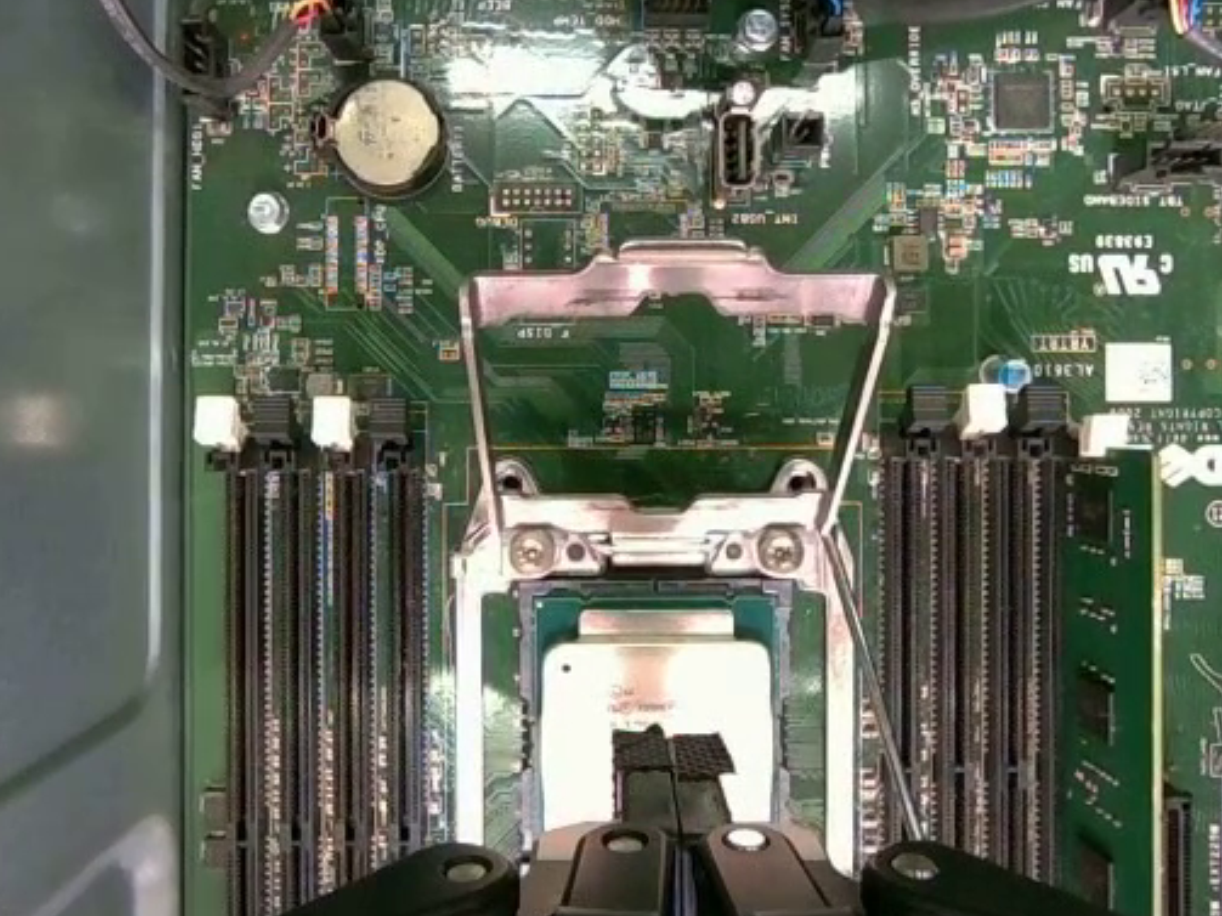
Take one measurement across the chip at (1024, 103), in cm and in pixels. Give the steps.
Actual size ≈ 1.2 cm
Edges: (992, 103), (1053, 103)
Size in the image = 1053 - 992 = 61 px
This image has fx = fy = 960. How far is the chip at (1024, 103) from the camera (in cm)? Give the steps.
Distance = focal length * actual size / size in the image = 960 * 1.2 / 61 = 18.9 cm
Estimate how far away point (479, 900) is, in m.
0.093
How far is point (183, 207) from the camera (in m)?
0.185
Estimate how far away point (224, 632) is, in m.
0.181
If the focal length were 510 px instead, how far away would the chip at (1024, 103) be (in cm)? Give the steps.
Distance = focal length * actual size / size in the image = 510 * 1.2 / 61 = 10.0 cm
